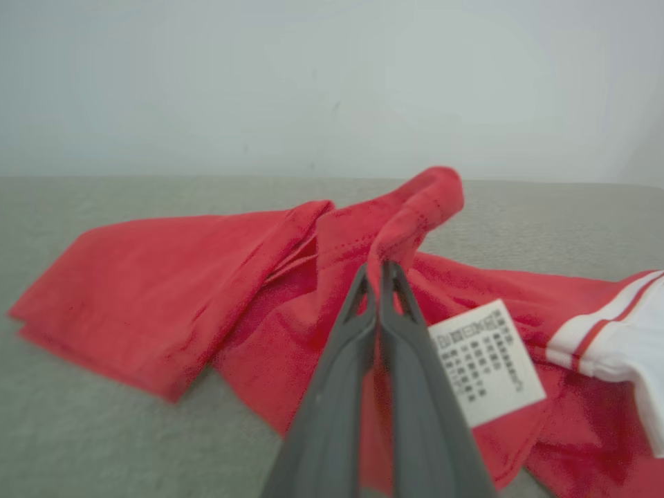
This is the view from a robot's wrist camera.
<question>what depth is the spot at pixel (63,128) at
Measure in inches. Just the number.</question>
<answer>17.3</answer>
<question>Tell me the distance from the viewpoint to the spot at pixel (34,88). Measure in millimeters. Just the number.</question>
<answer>407</answer>
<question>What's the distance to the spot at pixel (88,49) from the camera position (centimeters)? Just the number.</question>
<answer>39.1</answer>
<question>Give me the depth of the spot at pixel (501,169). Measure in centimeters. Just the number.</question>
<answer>56.8</answer>
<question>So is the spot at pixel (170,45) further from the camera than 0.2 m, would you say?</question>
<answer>yes</answer>
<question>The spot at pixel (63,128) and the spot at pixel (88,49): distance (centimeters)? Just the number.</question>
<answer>10.4</answer>
